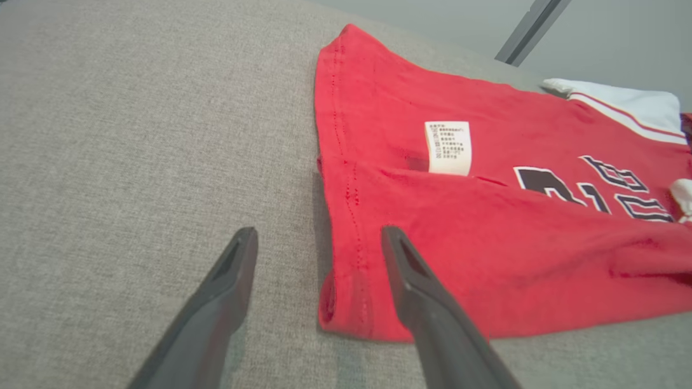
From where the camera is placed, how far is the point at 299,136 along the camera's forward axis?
0.636 ft

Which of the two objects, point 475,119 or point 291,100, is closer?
point 291,100

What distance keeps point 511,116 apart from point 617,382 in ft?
0.650

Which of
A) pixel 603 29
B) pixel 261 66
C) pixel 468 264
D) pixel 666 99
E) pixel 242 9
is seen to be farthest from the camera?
pixel 603 29

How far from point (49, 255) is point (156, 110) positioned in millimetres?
97

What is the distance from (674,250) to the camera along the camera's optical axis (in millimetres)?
193

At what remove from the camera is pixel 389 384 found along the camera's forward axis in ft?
0.415

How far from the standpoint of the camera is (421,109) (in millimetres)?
240

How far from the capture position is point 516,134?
25.6 centimetres

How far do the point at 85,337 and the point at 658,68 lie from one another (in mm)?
1009

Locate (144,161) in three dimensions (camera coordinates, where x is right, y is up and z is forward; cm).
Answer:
(-10.4, 1.7, 15.5)

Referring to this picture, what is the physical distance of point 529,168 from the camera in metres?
0.231

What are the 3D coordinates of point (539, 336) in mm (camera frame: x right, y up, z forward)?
(99, -73, 158)

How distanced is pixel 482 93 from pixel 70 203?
296 millimetres

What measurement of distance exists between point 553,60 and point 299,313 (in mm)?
795

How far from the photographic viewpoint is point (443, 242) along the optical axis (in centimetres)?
16.0

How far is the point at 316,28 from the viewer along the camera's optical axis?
0.296 metres

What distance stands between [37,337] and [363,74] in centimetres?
23.0

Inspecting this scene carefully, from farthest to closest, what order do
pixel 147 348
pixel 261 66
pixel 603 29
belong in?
pixel 603 29 > pixel 261 66 > pixel 147 348

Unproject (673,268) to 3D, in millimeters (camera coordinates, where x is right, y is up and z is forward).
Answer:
(198, -44, 187)

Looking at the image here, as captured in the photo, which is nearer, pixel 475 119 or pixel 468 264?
pixel 468 264

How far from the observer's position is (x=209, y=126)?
180 millimetres

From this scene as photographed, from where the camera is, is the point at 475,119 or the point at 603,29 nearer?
the point at 475,119
